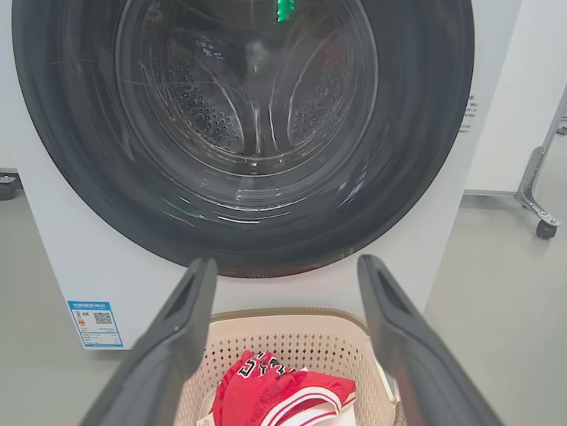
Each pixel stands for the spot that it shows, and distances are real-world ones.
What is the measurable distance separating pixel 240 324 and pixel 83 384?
272 mm

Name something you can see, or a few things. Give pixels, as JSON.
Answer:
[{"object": "drum", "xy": [250, 113]}]

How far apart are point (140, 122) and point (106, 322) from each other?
304 millimetres

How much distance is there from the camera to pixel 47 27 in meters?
0.303

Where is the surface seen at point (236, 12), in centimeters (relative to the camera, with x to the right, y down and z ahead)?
(-4.9, -21.0, 37.2)

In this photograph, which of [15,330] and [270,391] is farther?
[15,330]

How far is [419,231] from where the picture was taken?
1.504 feet

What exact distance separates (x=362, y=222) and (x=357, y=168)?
0.201 feet

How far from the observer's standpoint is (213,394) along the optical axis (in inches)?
18.92

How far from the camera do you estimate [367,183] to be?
405mm

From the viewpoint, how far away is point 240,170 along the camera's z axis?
454 mm

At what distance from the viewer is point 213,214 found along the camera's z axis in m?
0.437

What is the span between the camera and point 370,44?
358mm

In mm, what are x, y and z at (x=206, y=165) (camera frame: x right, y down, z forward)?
(-93, -57, 440)

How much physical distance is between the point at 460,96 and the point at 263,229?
9.95 inches

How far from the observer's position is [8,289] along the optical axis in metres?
0.670

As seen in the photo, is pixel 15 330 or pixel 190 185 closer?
pixel 190 185

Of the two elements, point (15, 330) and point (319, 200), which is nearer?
point (319, 200)
